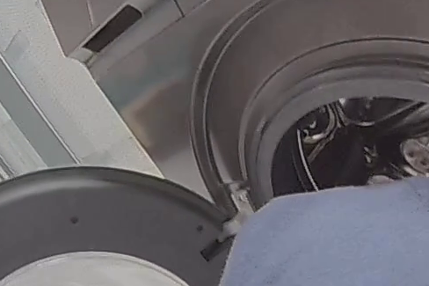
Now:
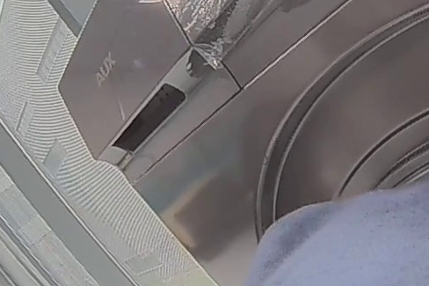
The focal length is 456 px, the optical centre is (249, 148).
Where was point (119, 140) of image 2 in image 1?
[88, 43]
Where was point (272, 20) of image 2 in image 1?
out of view
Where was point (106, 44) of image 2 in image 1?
out of view
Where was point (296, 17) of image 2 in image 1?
out of view
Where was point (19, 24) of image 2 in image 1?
out of view
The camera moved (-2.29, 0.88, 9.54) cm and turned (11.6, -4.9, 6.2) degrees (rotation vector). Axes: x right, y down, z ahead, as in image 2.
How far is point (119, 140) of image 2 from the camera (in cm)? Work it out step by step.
Match in image 1: (88, 43)
Lens distortion: too large to triangulate
Estimated depth ≈ 38.3 cm
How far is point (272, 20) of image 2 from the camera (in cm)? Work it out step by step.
Match in image 1: out of view, so can't triangulate
Estimated depth ≈ 23.4 cm
